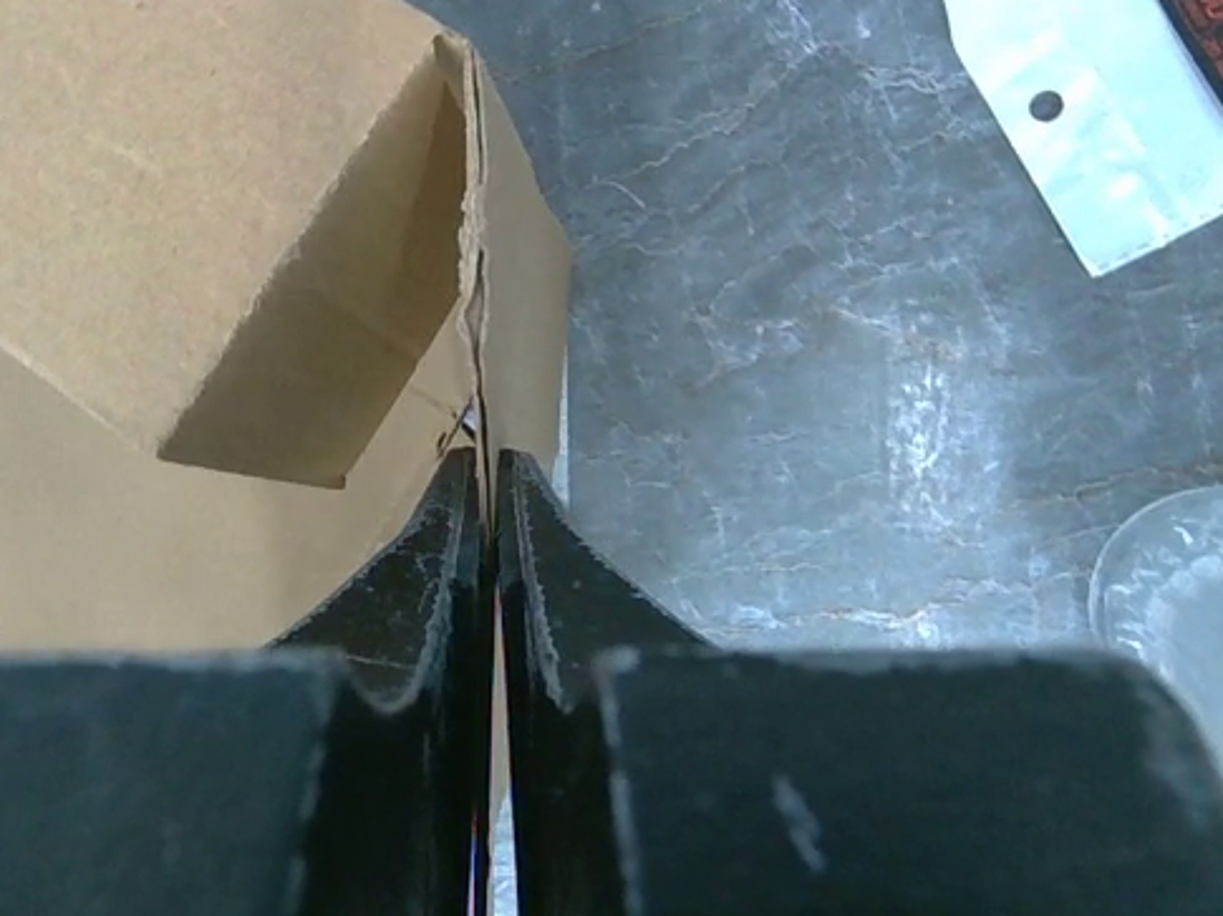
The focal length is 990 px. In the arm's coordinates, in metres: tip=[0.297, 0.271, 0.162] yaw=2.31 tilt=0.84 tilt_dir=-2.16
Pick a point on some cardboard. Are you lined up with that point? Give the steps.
Cardboard: at (129, 243)
Going straight down, the gripper lands at: (621, 380)
Error right in the picture ≈ -0.035 m
Error up in the picture ≈ 0.034 m
Picture right, in the arm's axes = (cos(yaw), sin(yaw)) = (cos(2.31), sin(2.31)) = (-0.674, 0.739)
Picture up, in the arm's axes = (-sin(yaw), cos(yaw)) = (-0.739, -0.674)
Move = error right × picture right + error up × picture up = -0.035 × (-0.674, 0.739) + 0.034 × (-0.739, -0.674) = (-0.002, -0.049) m
New position = tip + move = (0.297, 0.271) + (-0.002, -0.049) = (0.295, 0.222) m
Length of the move = √((-0.002)² + (-0.049)²) = 0.049 m
Lined up (within 0.02 m)? 0.049 ≥ 0.02, so no
